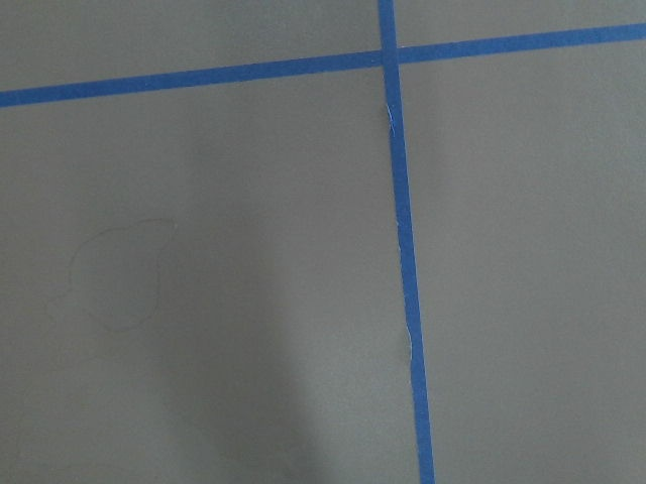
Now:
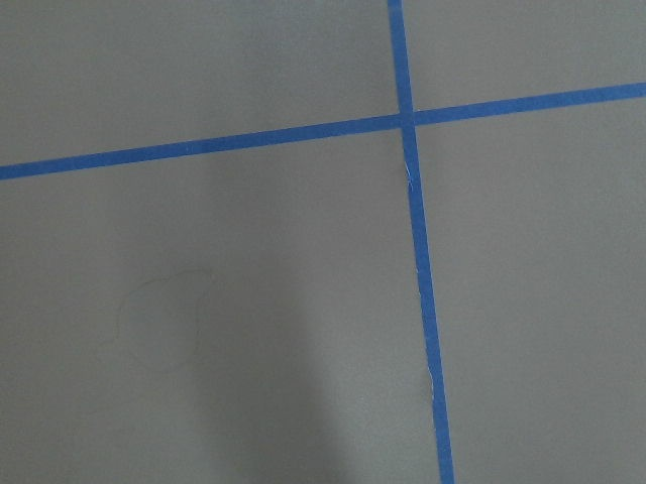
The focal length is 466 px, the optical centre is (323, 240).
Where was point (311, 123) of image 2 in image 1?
[284, 58]
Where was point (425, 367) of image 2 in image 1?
[403, 326]
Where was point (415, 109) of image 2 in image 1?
[399, 45]
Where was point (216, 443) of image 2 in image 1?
[179, 406]
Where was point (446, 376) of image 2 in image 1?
[425, 335]
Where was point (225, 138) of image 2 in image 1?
[189, 73]
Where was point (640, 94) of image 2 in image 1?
[639, 36]
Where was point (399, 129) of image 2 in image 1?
[381, 67]
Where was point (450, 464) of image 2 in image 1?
[427, 427]
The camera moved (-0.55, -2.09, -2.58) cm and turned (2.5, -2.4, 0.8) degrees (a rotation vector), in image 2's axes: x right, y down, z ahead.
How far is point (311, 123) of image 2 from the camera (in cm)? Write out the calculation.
Match in image 1: (284, 58)
Lens distortion: small
Corrected for the turn = (284, 58) rotated by (-2.5, 2.4, -0.8) degrees = (302, 82)
Shift in y = 82 - 123 = -41 px
Pixels from centre = 82 - 240 = -158 px
Depth = (focal length · move down - pixels from centre · move ahead) / shift = (466 · (-2.09) - (-158) · (-2.58)) / (-41) = (-973.94 - 407.64) / (-41) = -1381.58 / (-41) = 33.7 cm
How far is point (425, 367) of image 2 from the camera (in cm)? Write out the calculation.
Match in image 1: (403, 326)
Lens distortion: small
Corrected for the turn = (403, 326) rotated by (-2.5, 2.4, -0.8) degrees = (425, 347)
Shift in y = 347 - 367 = -20 px
Pixels from centre = 347 - 240 = 107 px
Depth = (focal length · move down - pixels from centre · move ahead) / shift = (466 · (-2.09) - 107 · (-2.58)) / (-20) = (-973.94 - (-276.06)) / (-20) = -697.88 / (-20) = 34.9 cm
